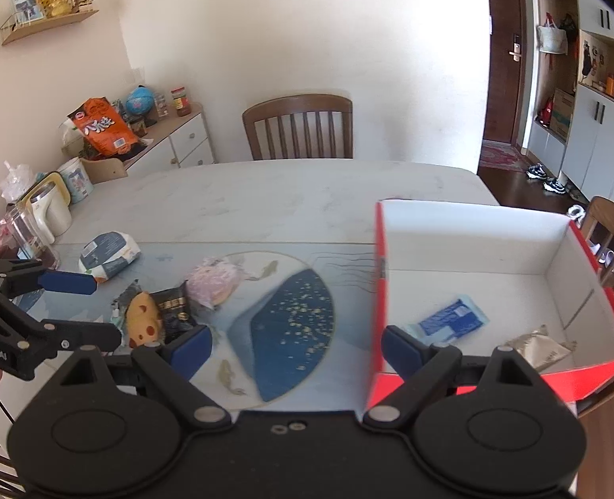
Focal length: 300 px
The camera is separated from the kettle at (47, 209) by 53 cm.
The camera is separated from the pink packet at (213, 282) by 36 cm.
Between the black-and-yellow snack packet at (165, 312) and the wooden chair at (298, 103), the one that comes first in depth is the black-and-yellow snack packet.
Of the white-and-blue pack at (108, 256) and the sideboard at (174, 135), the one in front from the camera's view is the white-and-blue pack.
